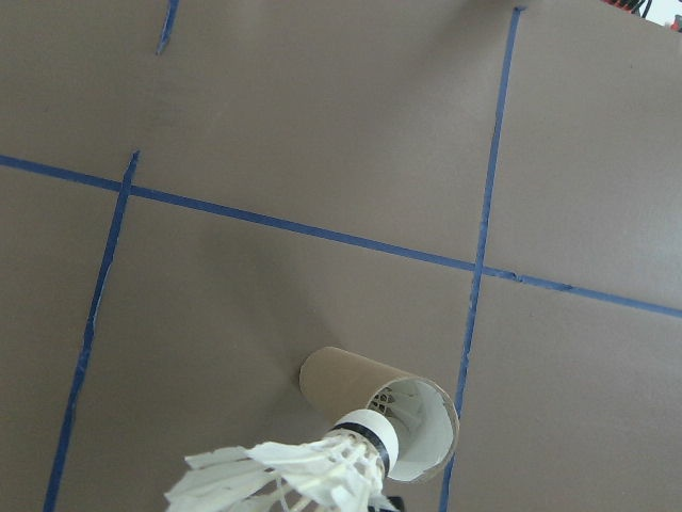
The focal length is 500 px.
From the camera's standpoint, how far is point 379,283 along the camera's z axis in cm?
56.5

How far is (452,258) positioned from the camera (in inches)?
23.15

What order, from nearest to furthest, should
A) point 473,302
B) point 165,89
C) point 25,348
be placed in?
point 25,348 → point 165,89 → point 473,302

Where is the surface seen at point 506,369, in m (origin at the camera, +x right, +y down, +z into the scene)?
(0.196, 0.123, 0.592)

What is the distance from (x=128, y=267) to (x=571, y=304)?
514mm

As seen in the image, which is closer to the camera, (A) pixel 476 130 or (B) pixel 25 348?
(B) pixel 25 348

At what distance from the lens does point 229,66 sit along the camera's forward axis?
544 mm

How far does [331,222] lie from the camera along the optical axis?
558 mm

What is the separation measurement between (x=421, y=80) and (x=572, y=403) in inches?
16.95

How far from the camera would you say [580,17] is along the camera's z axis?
661 millimetres

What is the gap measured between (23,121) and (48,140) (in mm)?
29

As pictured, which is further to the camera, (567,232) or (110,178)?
(567,232)

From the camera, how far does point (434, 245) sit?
0.584 m

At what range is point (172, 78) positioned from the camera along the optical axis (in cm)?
52.9

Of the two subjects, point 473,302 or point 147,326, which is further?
point 473,302

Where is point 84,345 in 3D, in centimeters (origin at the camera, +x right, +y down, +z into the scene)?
(-24.9, 7.8, 48.8)

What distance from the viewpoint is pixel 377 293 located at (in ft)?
1.847

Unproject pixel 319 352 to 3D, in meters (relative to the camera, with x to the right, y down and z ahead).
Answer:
(-0.022, 0.091, 0.527)

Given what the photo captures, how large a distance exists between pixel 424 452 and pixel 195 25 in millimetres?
483

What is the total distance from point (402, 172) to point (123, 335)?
34.8 cm

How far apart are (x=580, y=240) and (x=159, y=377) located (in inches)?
20.46

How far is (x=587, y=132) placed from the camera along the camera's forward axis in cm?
64.8

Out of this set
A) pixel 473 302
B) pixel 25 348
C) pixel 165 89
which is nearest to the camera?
pixel 25 348
